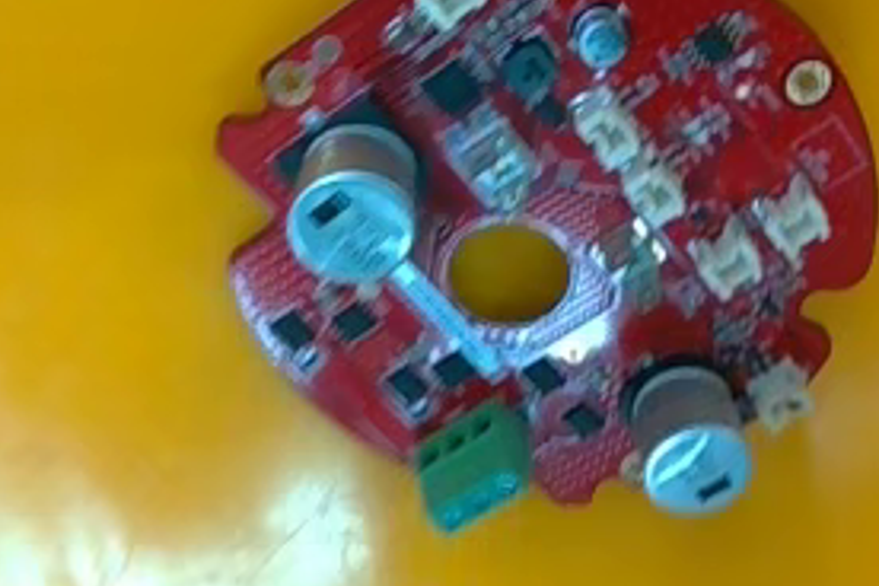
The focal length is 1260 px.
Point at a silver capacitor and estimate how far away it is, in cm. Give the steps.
Pixel: (686, 434)
Edges: (676, 369), (704, 512)
Span in the image = √((704 − 676)² + (512 − 369)²) = 146 px
Physical span ≈ 2.2 cm
Distance from the camera = focal length × physical span / span in the image = 1260 × 2.2 / 146 = 19.0 cm
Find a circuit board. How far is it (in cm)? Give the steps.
Pixel: (686, 157)
Edges: (246, 321), (848, 94)
Span in the image = √((848 − 246)² + (321 − 94)²) = 643 px
Physical span ≈ 9.0 cm
Distance from the camera = focal length × physical span / span in the image = 1260 × 9.0 / 643 = 17.6 cm
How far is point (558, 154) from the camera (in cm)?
17.1
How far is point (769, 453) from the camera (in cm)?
21.3
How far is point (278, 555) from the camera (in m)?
0.203
